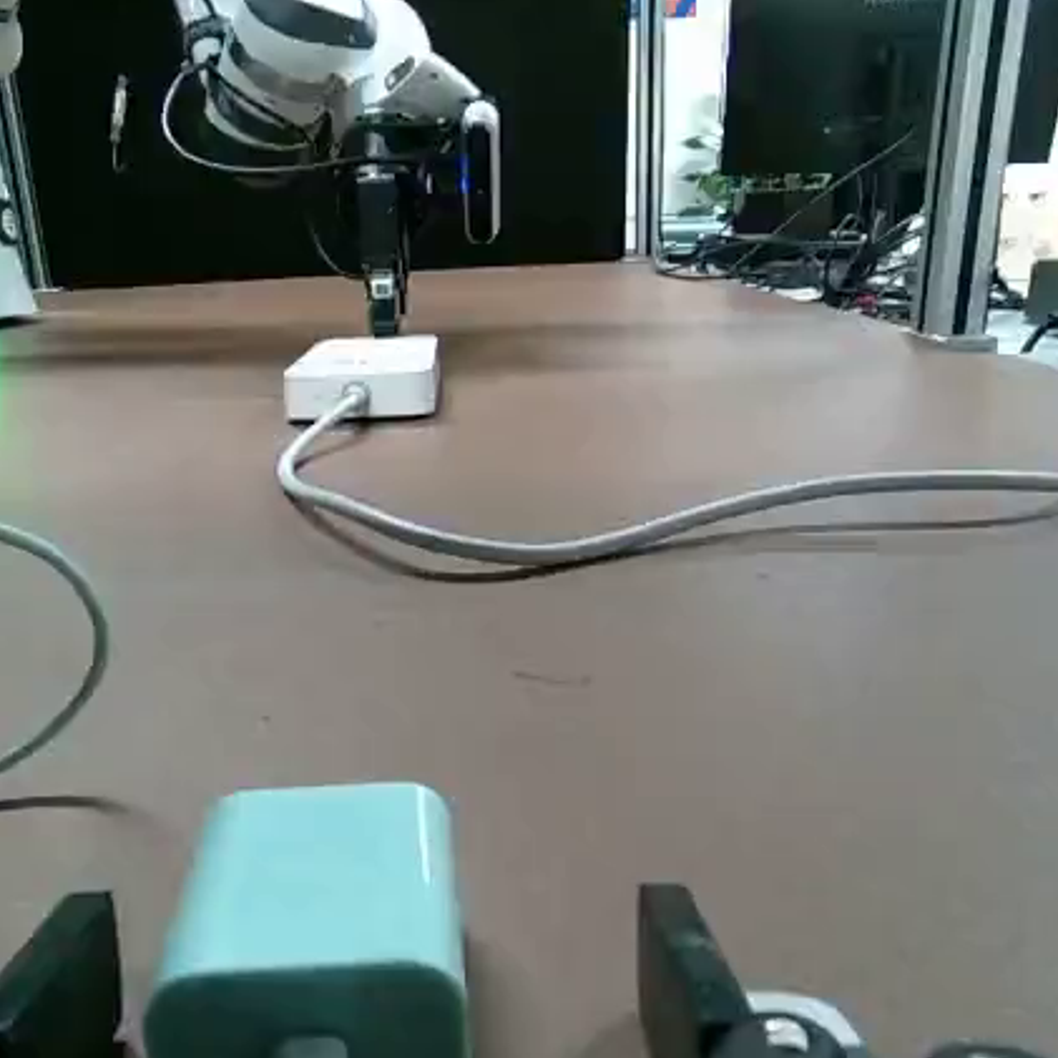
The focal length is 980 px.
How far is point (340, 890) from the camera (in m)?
0.14
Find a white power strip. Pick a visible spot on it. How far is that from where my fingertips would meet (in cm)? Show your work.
Where the fingertips would meet: at (384, 900), depth ≈ 15.6 cm
White power strip: at (398, 368), depth ≈ 55.6 cm
Ahead = object depth - fingertip depth = 55.6 - 15.6 = 40.0 cm
Right of the fingertips ≈ -1.4 cm
Down from the fingertips ≈ -16.4 cm
Total distance = √(ahead² + right² + down²) = √(40.0² + (-1.4)² + (-16.4)²) = 43.3 cm
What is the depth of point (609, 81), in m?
1.74
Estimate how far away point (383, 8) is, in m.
0.80
